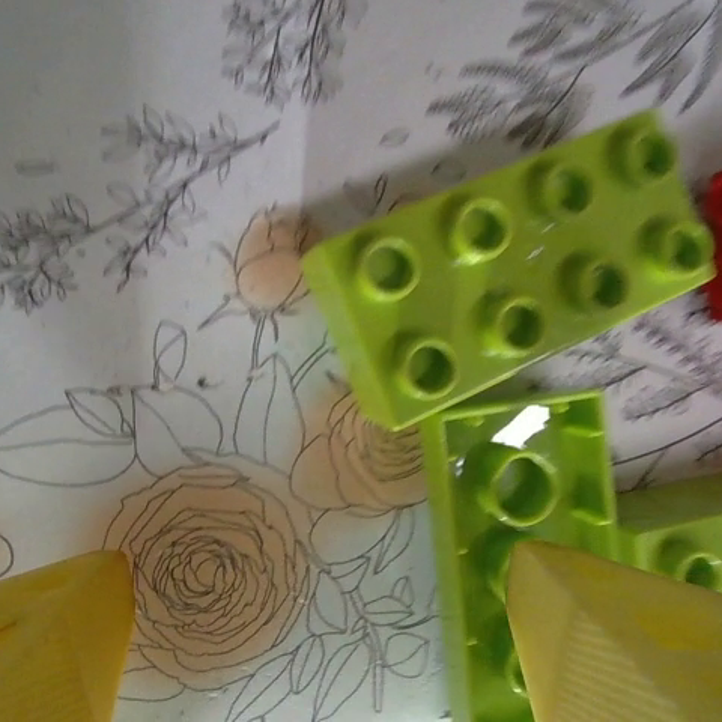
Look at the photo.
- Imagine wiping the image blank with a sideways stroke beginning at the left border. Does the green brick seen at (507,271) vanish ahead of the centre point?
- no
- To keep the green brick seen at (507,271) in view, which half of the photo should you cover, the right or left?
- left
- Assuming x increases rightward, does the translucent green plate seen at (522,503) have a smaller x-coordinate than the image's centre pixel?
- no
